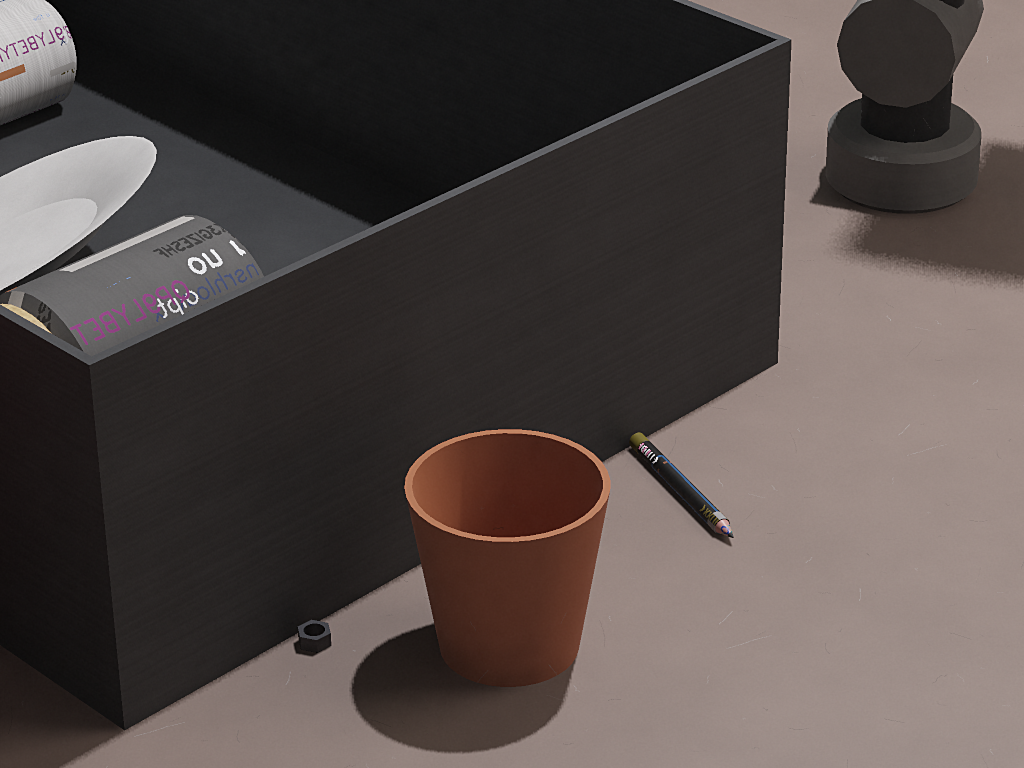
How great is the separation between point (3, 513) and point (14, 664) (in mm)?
72

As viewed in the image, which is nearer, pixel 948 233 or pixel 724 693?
pixel 724 693

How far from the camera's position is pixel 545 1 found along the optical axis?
1442mm

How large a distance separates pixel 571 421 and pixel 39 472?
0.888 ft

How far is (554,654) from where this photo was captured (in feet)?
3.955

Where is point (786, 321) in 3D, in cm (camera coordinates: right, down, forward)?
(13.5, -3.1, 146.2)

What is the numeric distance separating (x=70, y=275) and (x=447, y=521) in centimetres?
22.2

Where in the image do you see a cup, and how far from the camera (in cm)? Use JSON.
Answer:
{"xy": [508, 583], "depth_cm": 117.1}

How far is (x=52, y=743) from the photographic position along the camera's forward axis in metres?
1.180

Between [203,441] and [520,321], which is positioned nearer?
[203,441]

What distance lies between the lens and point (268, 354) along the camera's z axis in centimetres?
116.7

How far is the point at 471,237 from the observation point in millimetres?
1229

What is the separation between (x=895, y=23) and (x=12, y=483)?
560 millimetres

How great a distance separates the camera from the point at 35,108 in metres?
1.644

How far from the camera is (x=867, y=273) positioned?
150.3 centimetres

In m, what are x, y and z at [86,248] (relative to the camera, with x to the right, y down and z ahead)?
(-0.219, -0.070, 1.527)

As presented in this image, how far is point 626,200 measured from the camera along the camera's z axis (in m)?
1.296

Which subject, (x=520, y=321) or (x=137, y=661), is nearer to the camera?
(x=137, y=661)
